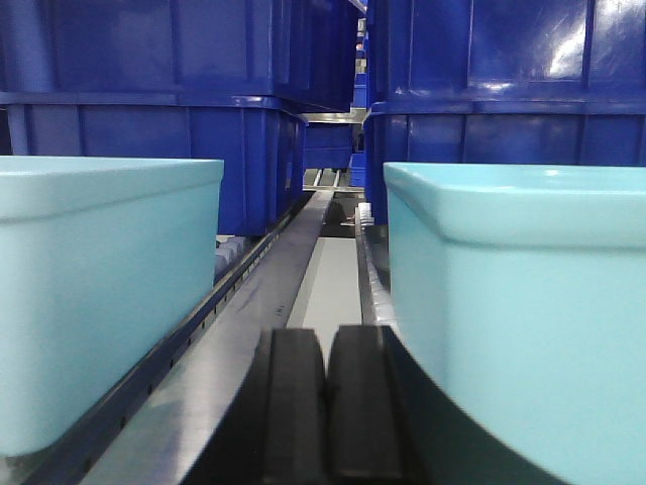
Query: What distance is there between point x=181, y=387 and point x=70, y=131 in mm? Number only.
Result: 430
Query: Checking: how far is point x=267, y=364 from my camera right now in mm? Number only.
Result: 95
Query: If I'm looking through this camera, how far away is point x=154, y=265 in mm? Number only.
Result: 307
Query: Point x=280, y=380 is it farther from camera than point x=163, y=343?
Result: No
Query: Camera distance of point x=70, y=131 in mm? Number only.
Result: 588
